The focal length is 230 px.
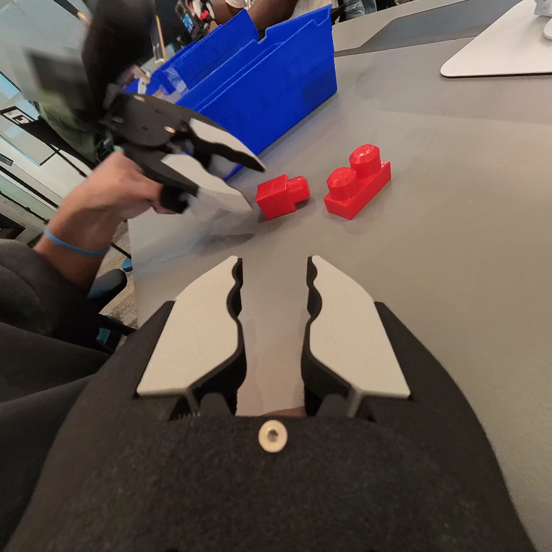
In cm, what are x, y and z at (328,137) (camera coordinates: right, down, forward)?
(7.5, -19.8, 33.2)

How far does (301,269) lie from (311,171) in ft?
0.511

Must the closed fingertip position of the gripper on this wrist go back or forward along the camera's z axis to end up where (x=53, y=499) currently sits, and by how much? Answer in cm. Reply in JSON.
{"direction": "back", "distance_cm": 10.0}

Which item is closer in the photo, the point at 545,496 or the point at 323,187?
the point at 545,496

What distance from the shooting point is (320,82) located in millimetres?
377

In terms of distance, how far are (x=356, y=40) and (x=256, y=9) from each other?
0.669 metres

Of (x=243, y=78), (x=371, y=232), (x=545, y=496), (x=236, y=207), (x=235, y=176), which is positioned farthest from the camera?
(x=235, y=176)

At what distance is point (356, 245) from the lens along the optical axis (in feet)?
0.683

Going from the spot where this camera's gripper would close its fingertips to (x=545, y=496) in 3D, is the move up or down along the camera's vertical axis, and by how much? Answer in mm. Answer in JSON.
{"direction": "down", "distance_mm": 101}

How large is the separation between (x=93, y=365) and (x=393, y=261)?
340 mm

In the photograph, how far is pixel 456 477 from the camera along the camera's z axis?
1.84 inches

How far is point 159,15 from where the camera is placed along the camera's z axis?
249.5 cm

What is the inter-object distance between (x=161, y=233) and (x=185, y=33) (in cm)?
379.8

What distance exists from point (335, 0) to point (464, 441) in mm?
1546

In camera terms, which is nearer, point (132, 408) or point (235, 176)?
point (132, 408)

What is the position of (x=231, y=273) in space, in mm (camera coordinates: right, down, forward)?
(-21, -1, 109)

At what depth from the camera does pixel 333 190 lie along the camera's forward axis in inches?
8.39

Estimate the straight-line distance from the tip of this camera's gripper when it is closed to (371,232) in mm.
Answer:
113

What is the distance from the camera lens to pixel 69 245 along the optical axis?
0.969 ft

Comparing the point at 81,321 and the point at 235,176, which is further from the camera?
the point at 235,176

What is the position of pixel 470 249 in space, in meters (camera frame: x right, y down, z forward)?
(0.137, -0.018, 0.163)

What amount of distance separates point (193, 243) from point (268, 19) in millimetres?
1097

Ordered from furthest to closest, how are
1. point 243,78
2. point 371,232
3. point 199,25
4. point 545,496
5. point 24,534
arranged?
point 199,25 > point 243,78 > point 371,232 > point 545,496 > point 24,534

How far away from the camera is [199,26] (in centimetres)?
89.5

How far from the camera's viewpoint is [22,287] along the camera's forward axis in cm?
27.2

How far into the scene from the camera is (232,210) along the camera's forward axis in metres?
0.242

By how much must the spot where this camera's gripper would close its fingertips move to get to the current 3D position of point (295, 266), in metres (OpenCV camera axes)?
(0.019, 0.001, 0.083)
